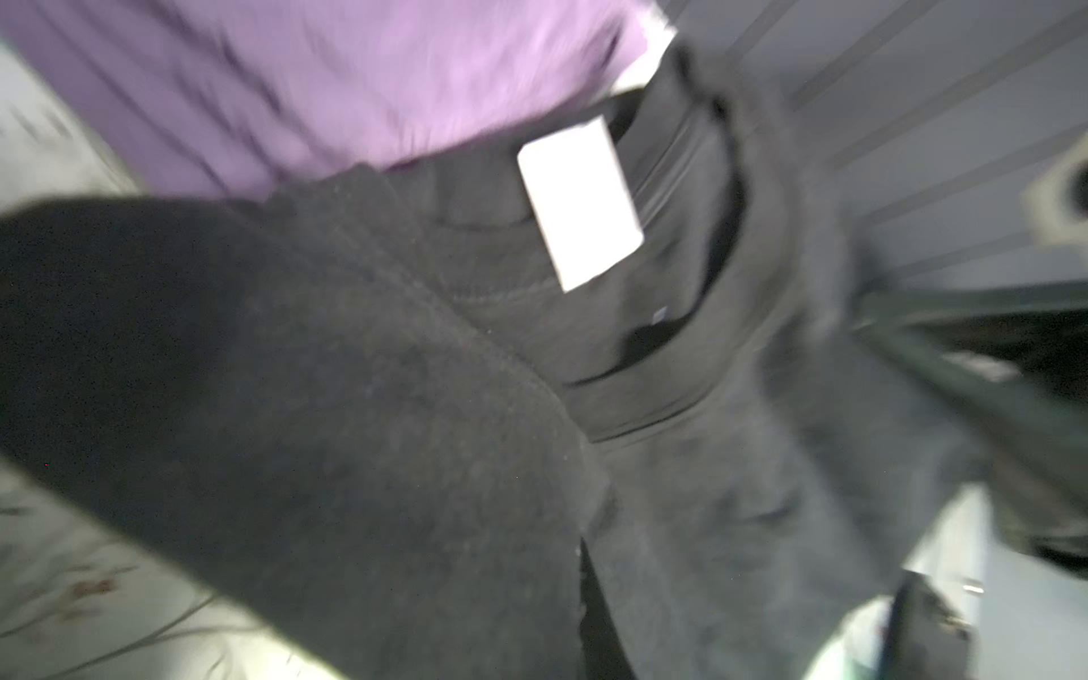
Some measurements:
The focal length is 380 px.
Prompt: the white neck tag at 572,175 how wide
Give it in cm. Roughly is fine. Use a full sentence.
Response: In reality, the white neck tag at 572,175 is 4 cm wide.

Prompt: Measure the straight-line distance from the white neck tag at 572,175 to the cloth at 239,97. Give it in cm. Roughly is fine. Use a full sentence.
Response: From the white neck tag at 572,175 to the cloth at 239,97 it is 11 cm.

